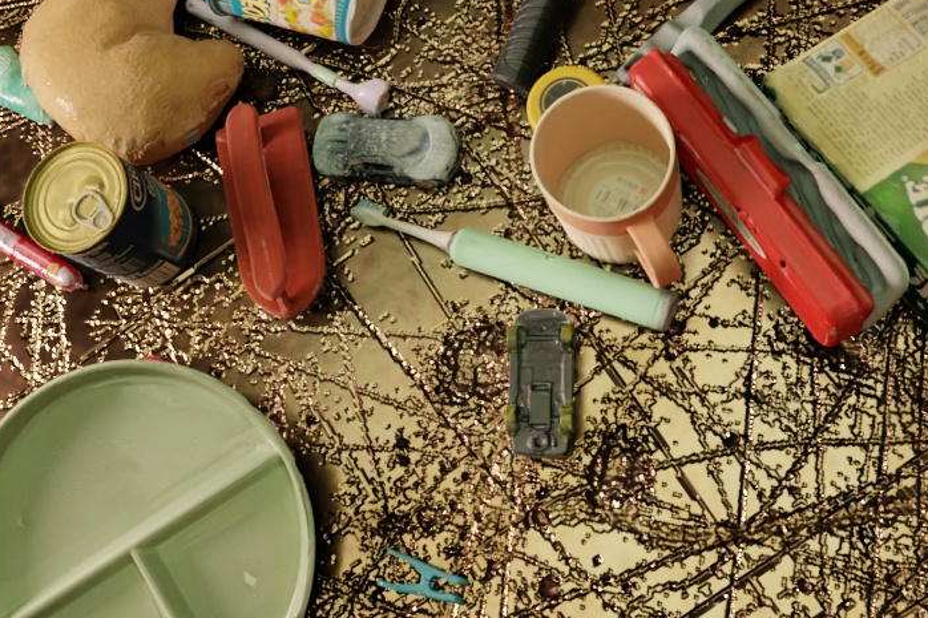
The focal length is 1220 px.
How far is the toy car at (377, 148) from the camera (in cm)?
83.4
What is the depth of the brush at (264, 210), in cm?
81.9
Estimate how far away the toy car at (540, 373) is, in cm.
74.6
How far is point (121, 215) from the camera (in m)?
0.791
